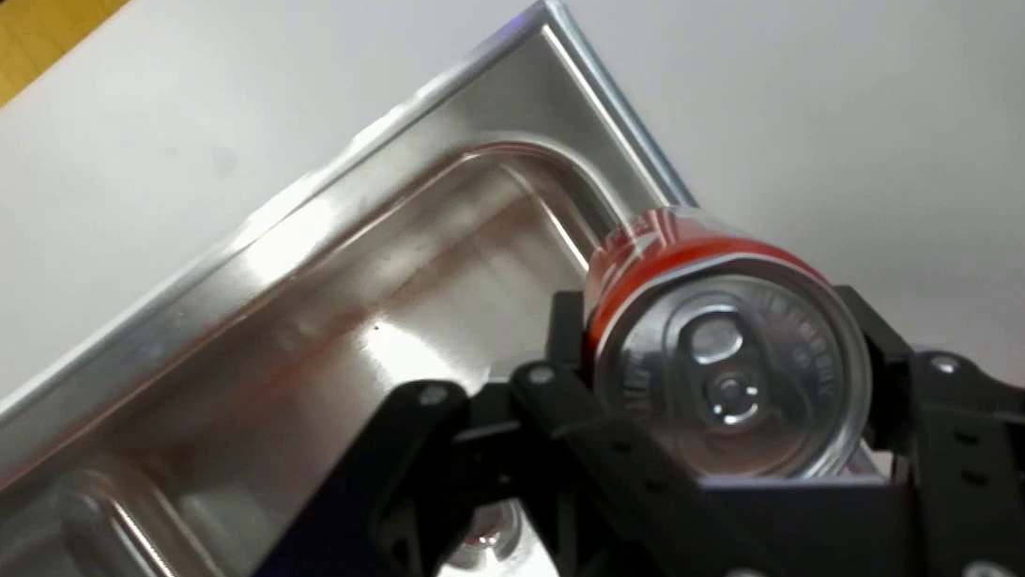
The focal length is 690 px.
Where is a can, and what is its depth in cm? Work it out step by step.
Position in the image: (726, 346)
Endpoints: (587, 342), (864, 340)
Apparent size = √((864 - 587)² + (342 - 340)²) = 277 px
True size ≈ 5.5 cm
Depth = focal length · true size / apparent size = 690 · 5.5 / 277 = 13.7 cm
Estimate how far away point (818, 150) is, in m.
0.298
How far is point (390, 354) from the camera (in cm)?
34.1
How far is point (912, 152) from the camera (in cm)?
29.5
